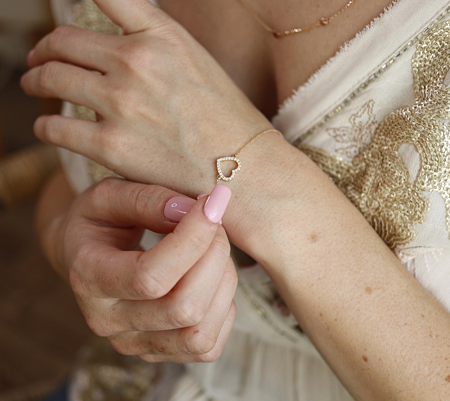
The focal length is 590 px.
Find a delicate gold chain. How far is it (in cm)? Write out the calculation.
Location: (238, 160)
Edges: (217, 176), (272, 128)
Size in the image = √((272 - 217)² + (176 - 128)²) = 73 px
Actual size ≈ 3.4 cm
Distance = focal length × actual size / size in the image = 590 × 3.4 / 73 = 27.5 cm
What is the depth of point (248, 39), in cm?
32.6
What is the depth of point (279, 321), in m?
0.340
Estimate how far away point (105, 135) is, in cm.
28.4
